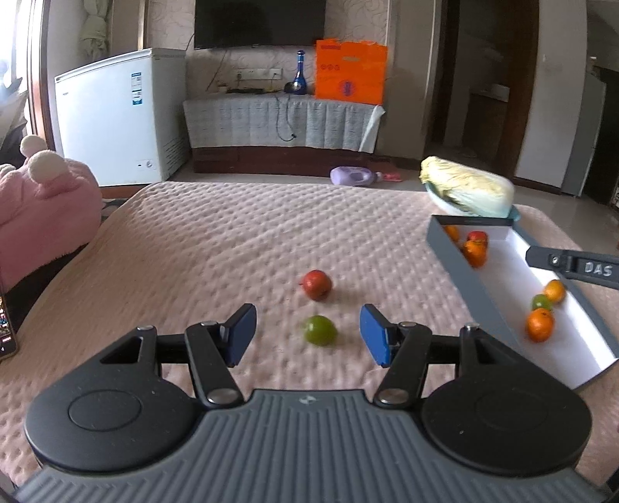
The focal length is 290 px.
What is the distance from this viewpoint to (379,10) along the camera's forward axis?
1.543 meters

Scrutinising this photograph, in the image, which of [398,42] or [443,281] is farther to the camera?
[398,42]

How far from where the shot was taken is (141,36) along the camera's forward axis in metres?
1.524

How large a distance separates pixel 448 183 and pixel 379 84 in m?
1.302

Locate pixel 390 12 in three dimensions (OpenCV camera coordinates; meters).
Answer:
(0.592, -1.659, 1.528)

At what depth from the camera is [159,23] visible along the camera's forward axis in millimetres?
1519

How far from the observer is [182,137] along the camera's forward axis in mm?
1817

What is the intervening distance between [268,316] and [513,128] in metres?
2.897

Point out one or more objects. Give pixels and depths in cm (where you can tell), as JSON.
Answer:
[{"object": "pink plush toy", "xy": [43, 201]}, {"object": "green fruit", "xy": [319, 329], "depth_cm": 24.6}, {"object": "bedspread", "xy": [232, 240], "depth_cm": 38.4}, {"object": "red fruit", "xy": [316, 284], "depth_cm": 29.2}]

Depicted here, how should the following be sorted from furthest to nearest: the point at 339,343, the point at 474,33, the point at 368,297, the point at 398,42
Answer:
1. the point at 474,33
2. the point at 398,42
3. the point at 368,297
4. the point at 339,343

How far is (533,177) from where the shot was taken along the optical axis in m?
2.197

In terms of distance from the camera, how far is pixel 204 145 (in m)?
1.741

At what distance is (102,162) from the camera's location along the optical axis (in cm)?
149.6

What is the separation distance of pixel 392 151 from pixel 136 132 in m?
1.841

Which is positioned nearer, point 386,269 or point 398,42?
point 386,269

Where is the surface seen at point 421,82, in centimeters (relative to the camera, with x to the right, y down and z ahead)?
(84.6, -120.4, 181.1)

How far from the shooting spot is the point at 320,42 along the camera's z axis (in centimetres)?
136.2

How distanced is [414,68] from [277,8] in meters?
1.082
